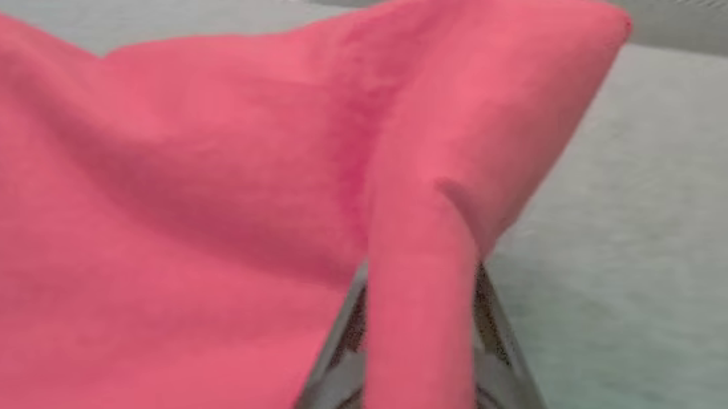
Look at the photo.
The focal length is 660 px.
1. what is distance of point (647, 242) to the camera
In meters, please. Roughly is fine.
0.16m
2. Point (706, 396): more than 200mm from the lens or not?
Nope
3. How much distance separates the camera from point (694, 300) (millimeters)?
148mm
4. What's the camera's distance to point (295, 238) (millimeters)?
113mm
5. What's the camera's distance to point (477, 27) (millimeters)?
112mm
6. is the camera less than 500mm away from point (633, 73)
Yep
